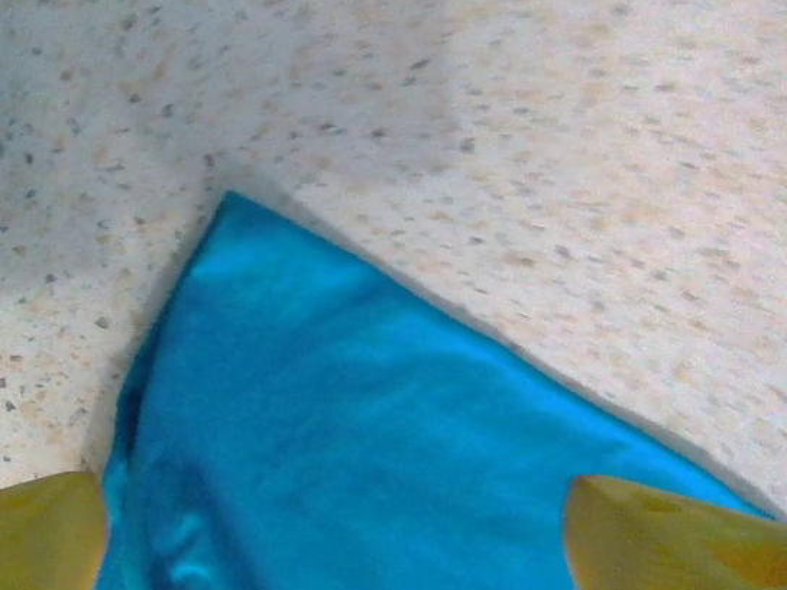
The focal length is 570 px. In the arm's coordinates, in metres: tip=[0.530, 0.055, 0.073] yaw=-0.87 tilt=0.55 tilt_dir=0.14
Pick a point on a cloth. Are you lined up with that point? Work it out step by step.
Cloth: at (339, 472)
Where the gripper would land: (266, 427)
Gap right in the image: about 0.020 m
Gap up in the image: about -0.014 m
Image right, in the arm's axes = (cos(yaw), sin(yaw)) = (cos(-0.87), sin(-0.87)) = (0.645, -0.764)
Image up, in the arm's axes = (-sin(yaw), cos(yaw)) = (0.764, 0.645)
Move = gap right * image right + gap up * image up = 0.020 * (0.645, -0.764) + (-0.014) * (0.764, 0.645) = (0.002, -0.024) m
Goal = tip + move = (0.530, 0.055) + (0.002, -0.024) = (0.532, 0.031) m
Distance to move = sqrt(0.002^2 + (-0.024)^2) = 0.024 m
Lined up (within 0.02 m)? 0.024 >= 0.02, so no
